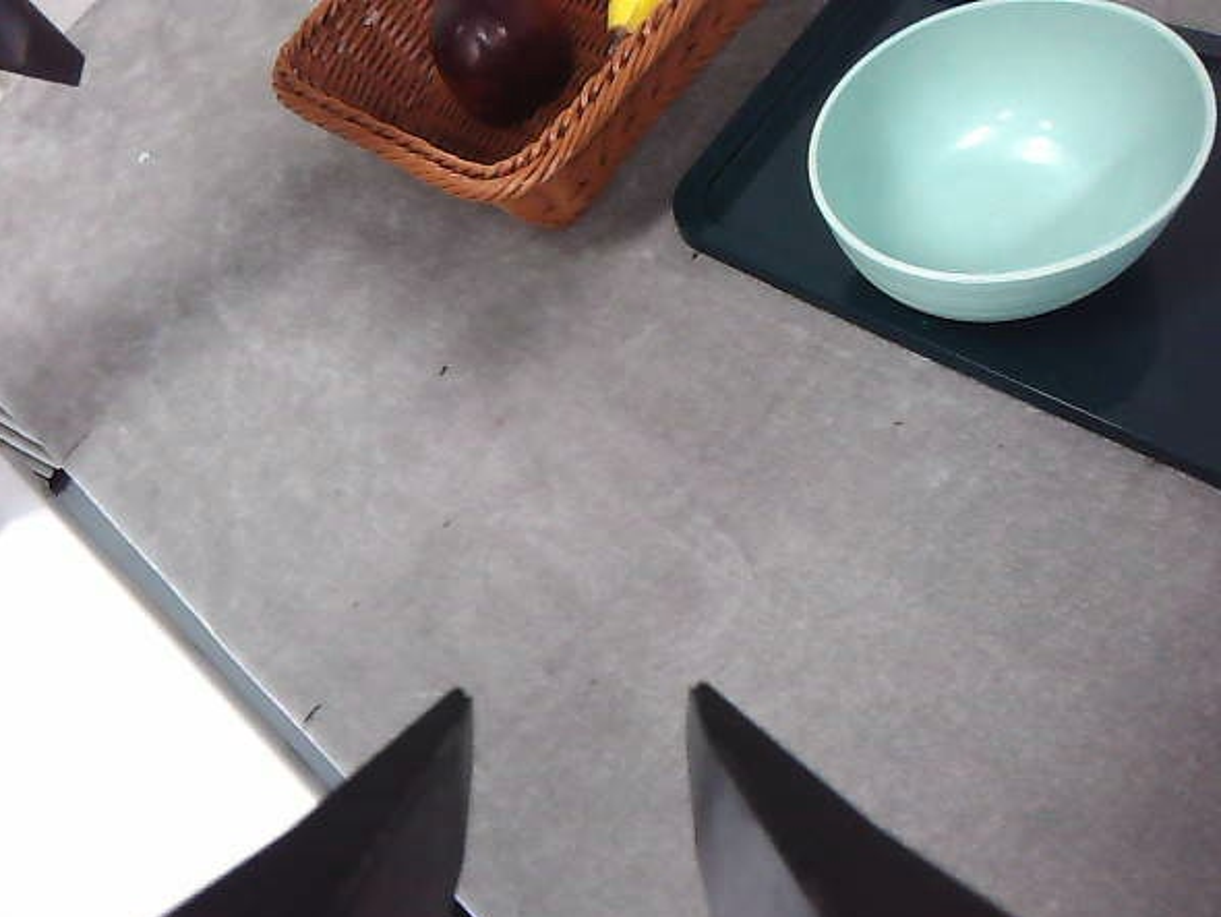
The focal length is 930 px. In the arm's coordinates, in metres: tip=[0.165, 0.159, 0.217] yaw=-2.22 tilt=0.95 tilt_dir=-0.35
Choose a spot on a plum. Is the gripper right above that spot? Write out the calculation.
Plum: pixel (501, 50)
Spot straight below the gripper: (821, 895)
Offset right in the picture ≈ -0.089 m
Offset up in the picture ≈ 0.354 m
Picture right, in the arm's axes = (cos(yaw), sin(yaw)) = (cos(-2.22), sin(-2.22)) = (-0.605, -0.797)
Picture up, in the arm's axes = (-sin(yaw), cos(yaw)) = (0.797, -0.605)
Move = offset right × picture right + offset up × picture up = -0.089 × (-0.605, -0.797) + 0.354 × (0.797, -0.605) = (0.336, -0.143) m
Goal = tip + move = (0.165, 0.159) + (0.336, -0.143) = (0.501, 0.016) m
Distance to move = √(0.336² + (-0.143)²) = 0.365 m
Lined up (within 0.02 m)? 0.365 ≥ 0.02, so no
